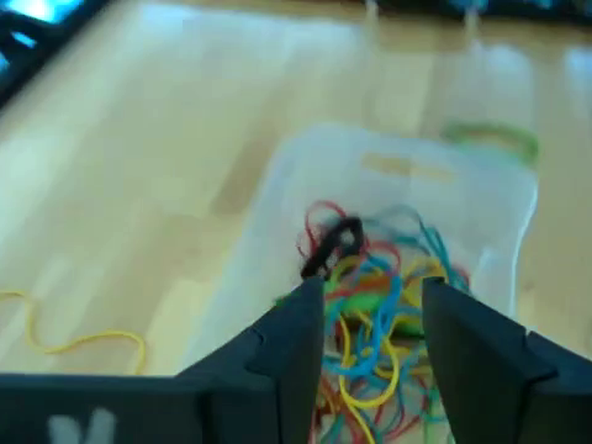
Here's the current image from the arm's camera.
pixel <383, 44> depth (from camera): 403 mm
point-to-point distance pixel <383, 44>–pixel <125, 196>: 287 mm
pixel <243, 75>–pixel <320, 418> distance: 314 mm
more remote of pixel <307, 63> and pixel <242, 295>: pixel <307, 63>
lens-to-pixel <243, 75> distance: 393 mm
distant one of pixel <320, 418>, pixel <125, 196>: pixel <125, 196>
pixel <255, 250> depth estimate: 283 mm
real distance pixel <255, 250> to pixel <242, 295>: 34 mm
